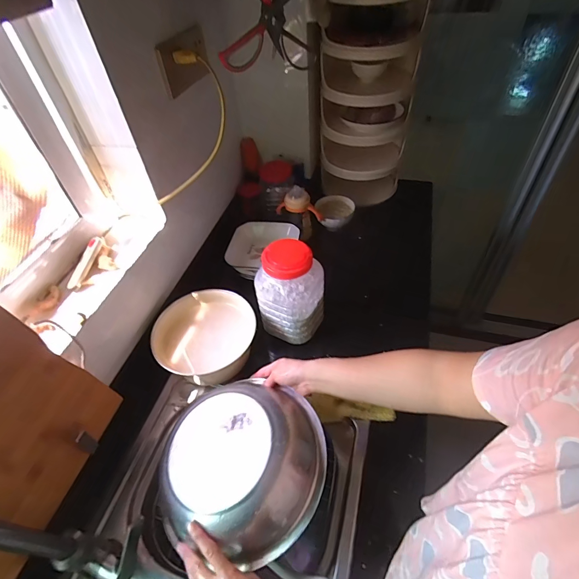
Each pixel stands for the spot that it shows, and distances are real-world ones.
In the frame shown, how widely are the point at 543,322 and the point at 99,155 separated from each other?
6.559 ft

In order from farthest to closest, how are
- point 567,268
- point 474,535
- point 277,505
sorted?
point 567,268
point 277,505
point 474,535

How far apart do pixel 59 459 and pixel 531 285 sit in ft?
6.300

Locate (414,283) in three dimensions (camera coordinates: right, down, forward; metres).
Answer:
(0.555, -0.028, 1.600)

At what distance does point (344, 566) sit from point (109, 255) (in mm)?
648

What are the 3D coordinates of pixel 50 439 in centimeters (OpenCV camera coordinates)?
(-34.0, 21.3, 51.2)

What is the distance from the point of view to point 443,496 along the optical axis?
472 mm

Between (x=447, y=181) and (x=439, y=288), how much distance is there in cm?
53.9

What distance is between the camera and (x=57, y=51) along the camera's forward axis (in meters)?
0.558

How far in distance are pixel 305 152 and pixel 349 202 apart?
0.642 ft

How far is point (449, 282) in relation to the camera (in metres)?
1.597

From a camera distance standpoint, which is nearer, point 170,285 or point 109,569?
point 109,569

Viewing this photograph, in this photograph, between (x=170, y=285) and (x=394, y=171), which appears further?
(x=394, y=171)

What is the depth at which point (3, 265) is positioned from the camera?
2.246ft

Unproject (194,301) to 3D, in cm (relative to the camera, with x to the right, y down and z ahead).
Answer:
(-20.7, 2.5, 78.1)

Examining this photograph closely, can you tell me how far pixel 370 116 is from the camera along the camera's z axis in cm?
95.7

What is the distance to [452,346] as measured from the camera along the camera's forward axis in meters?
1.729

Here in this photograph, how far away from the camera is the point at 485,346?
5.738 feet

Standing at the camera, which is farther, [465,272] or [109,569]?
[465,272]

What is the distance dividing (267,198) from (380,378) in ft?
2.263

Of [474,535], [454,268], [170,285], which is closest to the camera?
[474,535]

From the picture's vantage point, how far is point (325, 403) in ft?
2.218

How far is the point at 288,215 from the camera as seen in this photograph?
3.390ft
